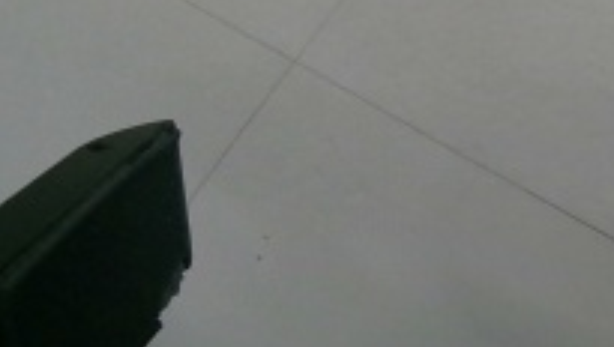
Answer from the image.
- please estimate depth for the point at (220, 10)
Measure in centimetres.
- The camera is 20.2 centimetres from the point at (220, 10).
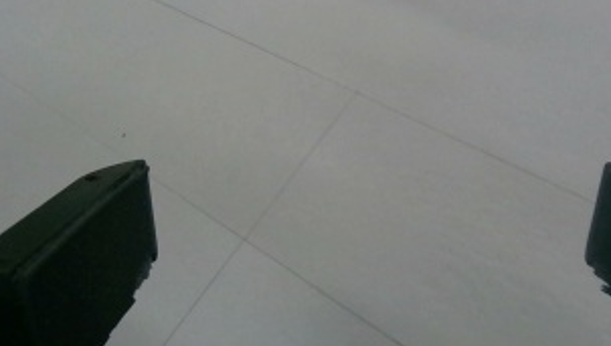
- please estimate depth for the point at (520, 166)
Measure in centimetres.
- The camera is 19.4 centimetres from the point at (520, 166).
